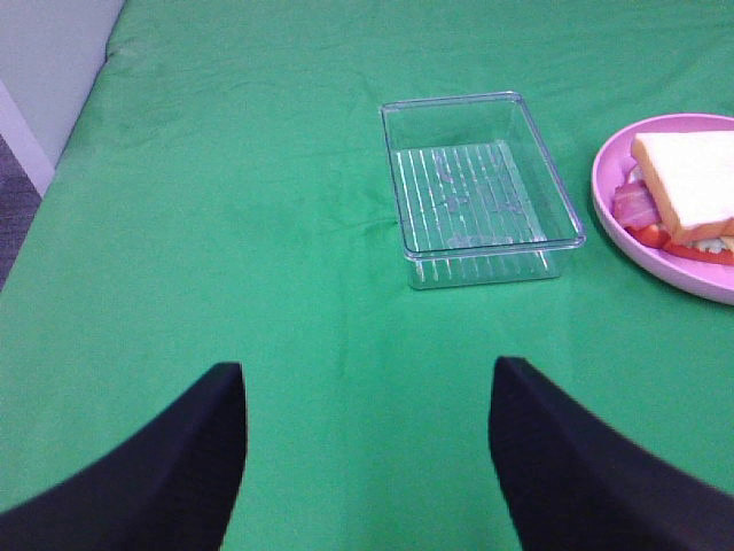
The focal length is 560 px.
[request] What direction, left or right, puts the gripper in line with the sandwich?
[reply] right
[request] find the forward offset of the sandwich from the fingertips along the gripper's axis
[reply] ~30.5 cm
